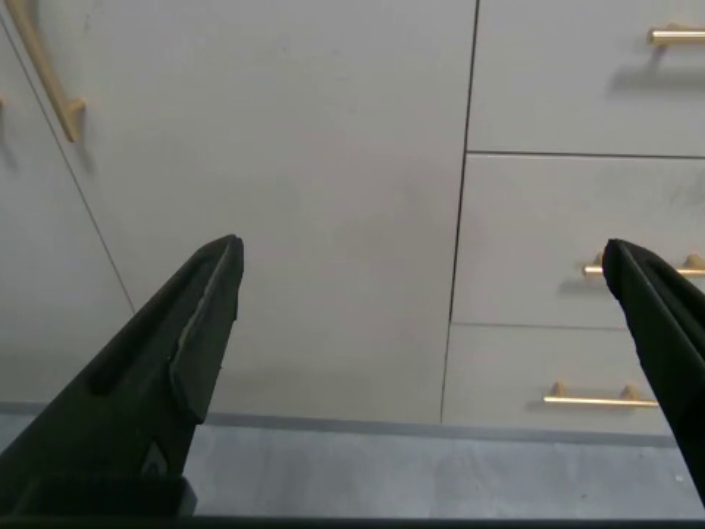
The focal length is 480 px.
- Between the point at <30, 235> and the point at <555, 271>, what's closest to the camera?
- The point at <555, 271> is closer.
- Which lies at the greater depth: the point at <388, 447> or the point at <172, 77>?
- The point at <388, 447>, I'd say.
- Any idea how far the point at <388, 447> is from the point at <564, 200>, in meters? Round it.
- Approximately 0.49m.
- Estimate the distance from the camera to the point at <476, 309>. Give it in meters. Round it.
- Somewhere near 0.52m.
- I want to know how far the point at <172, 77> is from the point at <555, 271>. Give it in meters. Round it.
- Around 0.40m.
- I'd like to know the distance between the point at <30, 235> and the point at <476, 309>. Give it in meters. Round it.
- They're about 0.50m apart.
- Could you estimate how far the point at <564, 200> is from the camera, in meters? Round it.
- Close to 0.43m.
